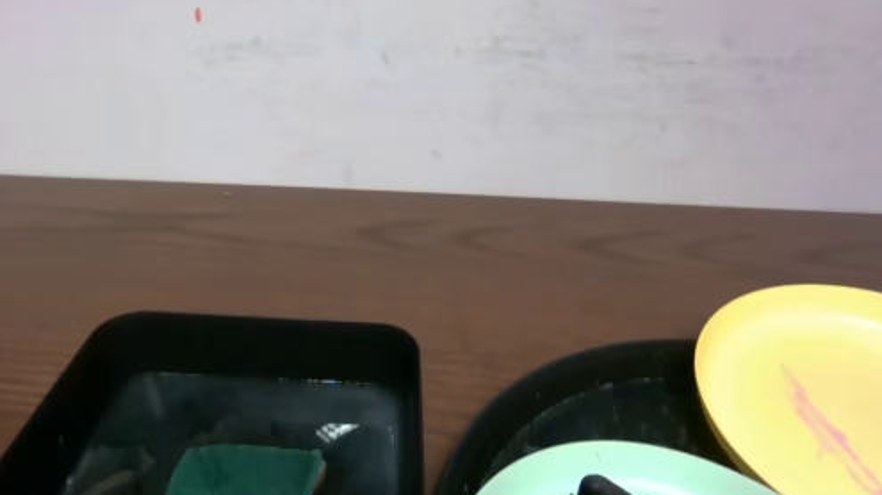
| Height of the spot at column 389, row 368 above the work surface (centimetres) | 1.8 |
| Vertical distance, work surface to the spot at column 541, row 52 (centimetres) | 14.2 |
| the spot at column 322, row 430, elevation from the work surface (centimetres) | 0.0 |
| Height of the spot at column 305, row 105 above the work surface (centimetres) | 8.8 |
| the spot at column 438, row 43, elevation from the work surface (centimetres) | 14.8 |
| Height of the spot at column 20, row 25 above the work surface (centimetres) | 15.3 |
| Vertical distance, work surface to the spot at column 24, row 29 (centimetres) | 14.9 |
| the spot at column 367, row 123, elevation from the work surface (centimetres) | 7.3 |
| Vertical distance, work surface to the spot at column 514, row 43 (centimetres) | 14.9 |
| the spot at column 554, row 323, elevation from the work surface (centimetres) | 0.0 |
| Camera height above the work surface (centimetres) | 24.2 |
